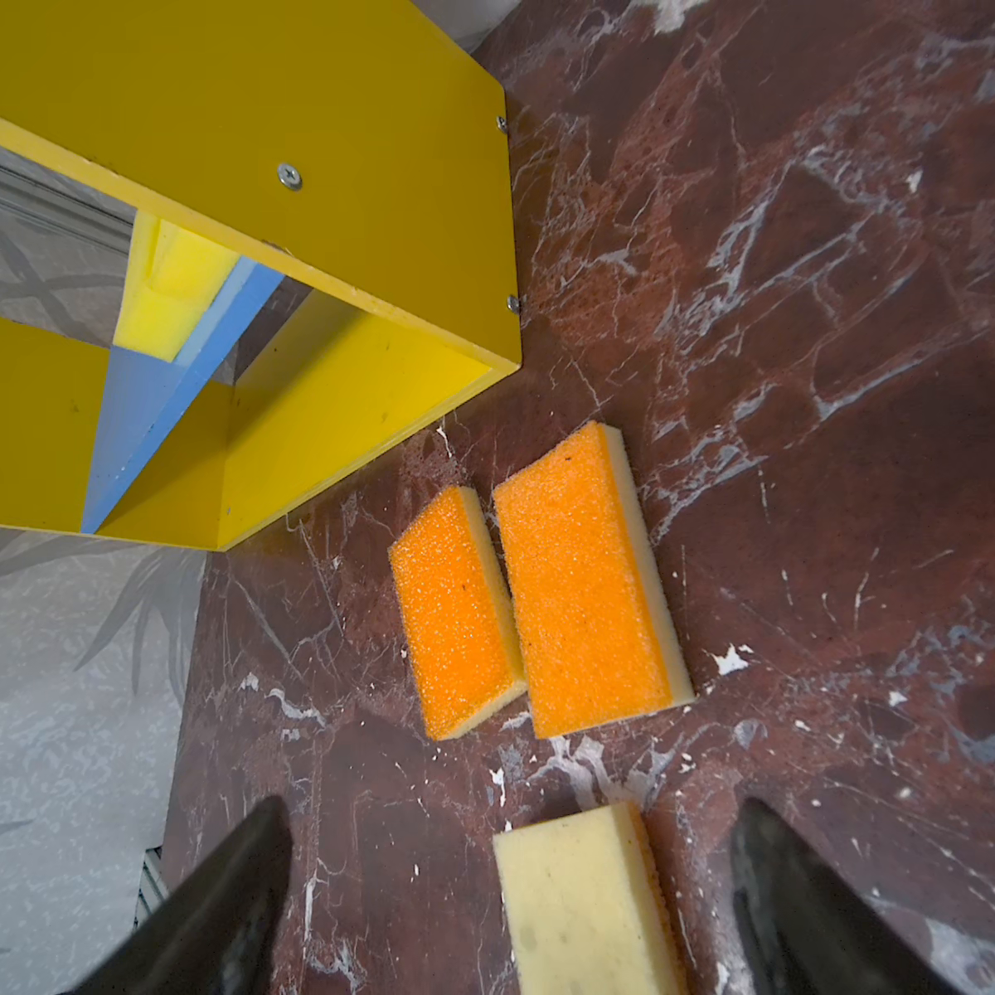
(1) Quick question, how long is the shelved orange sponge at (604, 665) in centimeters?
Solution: It's about 11.3 cm long.
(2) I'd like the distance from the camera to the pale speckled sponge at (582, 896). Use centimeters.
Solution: I'd say 21.3 cm.
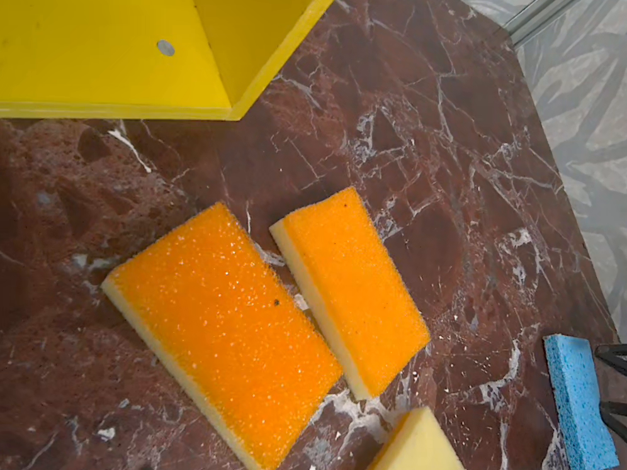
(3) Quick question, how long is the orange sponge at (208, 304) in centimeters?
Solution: It's about 11.3 cm long.
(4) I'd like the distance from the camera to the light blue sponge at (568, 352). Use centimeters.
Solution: I'd say 43.4 cm.
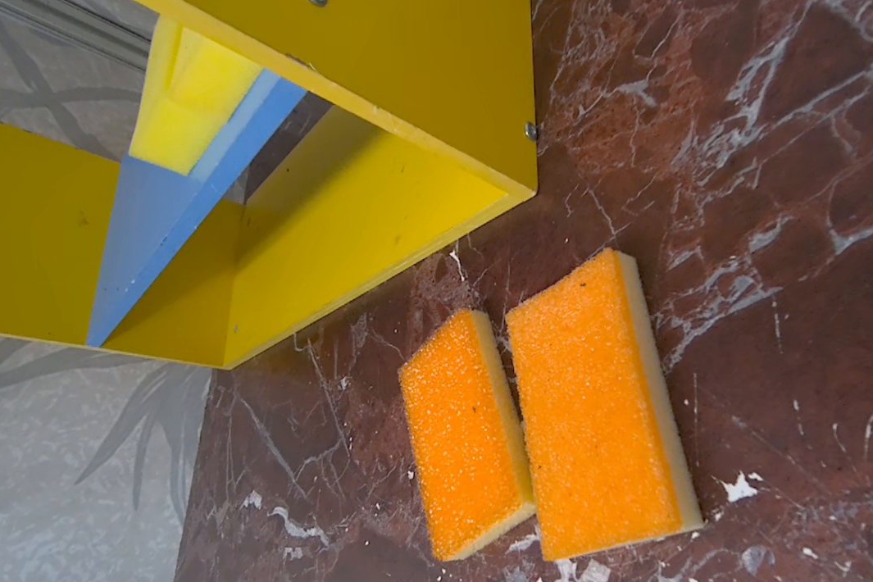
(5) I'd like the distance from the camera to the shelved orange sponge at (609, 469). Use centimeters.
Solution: I'd say 22.8 cm.
